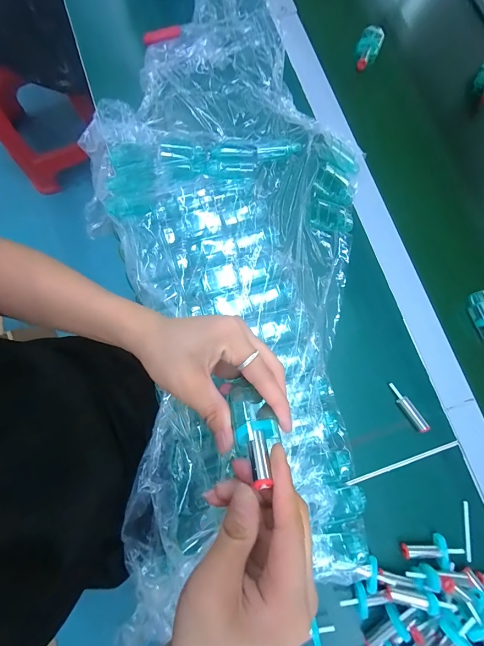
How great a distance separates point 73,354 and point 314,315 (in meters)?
0.330

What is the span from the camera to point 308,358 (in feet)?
1.178

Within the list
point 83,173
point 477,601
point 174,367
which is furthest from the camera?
point 83,173

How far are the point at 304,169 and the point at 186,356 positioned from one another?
0.315 metres

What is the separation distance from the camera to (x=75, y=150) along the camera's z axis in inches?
41.43

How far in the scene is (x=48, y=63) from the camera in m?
0.726

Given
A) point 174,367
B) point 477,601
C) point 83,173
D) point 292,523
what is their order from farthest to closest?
point 83,173 → point 477,601 → point 174,367 → point 292,523

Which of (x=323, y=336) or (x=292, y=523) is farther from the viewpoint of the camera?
(x=323, y=336)

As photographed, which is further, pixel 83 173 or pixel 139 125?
pixel 83 173

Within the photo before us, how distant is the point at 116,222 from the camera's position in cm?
38.1

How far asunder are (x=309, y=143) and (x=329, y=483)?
0.426 meters

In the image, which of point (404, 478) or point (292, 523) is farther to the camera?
point (404, 478)

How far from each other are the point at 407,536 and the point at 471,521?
7.5 centimetres

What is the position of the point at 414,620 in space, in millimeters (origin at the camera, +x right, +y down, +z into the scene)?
(175, 302, 314)

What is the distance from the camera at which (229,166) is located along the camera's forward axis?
39.8 centimetres

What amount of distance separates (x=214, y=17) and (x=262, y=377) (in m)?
0.543

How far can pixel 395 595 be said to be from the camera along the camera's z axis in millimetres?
316

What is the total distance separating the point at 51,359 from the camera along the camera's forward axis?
39.2 centimetres

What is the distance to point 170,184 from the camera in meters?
0.395

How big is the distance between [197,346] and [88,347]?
294 millimetres

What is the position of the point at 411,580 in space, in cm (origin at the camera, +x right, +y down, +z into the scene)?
(17.8, 27.0, 32.4)

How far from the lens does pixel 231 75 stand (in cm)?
43.9

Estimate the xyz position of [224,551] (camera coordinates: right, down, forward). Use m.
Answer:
(-0.010, 0.136, 0.184)
